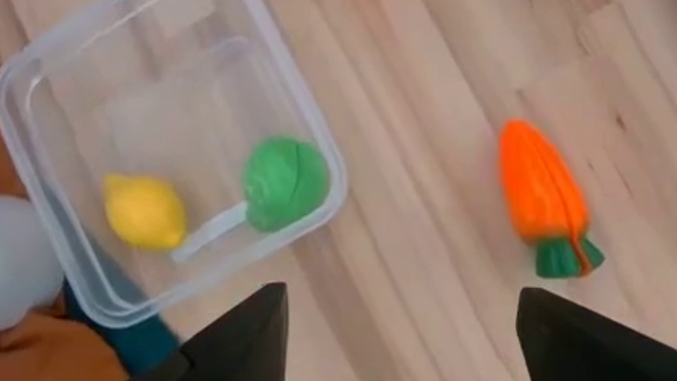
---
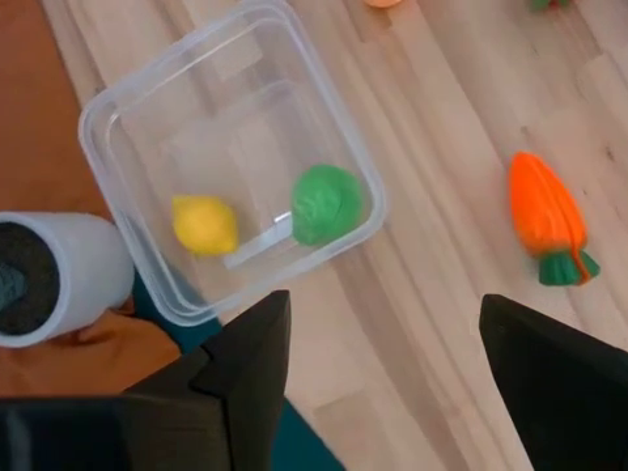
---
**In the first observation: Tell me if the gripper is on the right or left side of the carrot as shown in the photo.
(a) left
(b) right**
(a)

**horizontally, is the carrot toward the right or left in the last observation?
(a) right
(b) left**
(a)

